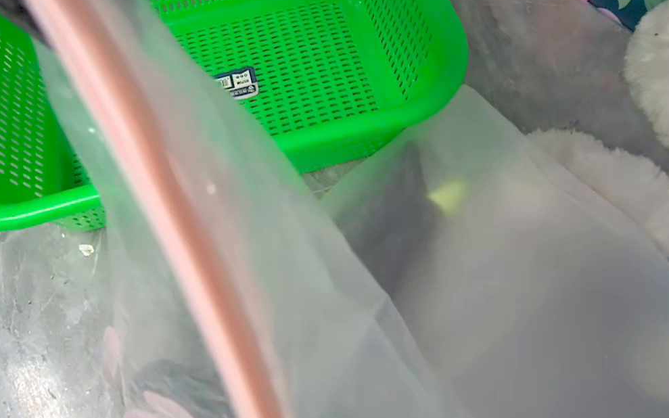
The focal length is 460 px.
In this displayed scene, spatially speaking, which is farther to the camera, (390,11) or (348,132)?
(390,11)

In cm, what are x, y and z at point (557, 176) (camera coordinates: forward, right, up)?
(33.5, 15.5, 2.2)

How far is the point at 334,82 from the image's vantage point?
442mm

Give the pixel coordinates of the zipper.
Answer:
(168, 189)

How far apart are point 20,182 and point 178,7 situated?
0.22 m

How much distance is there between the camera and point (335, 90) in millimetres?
437

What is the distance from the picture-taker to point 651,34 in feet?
1.01

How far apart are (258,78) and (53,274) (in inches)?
9.70

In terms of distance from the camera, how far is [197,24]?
1.541 feet

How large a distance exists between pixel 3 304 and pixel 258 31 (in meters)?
0.33

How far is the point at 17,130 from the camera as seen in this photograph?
351 millimetres

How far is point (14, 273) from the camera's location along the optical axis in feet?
1.17

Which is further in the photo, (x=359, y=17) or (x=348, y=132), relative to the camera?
(x=359, y=17)

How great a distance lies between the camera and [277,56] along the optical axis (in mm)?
455

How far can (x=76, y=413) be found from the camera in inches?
12.40

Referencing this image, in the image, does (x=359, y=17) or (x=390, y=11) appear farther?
(x=359, y=17)

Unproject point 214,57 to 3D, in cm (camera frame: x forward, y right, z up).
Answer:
(45.6, -12.5, 14.7)

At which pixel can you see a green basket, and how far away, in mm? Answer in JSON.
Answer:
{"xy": [7, 210], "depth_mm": 270}

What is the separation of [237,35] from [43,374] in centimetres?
33.9
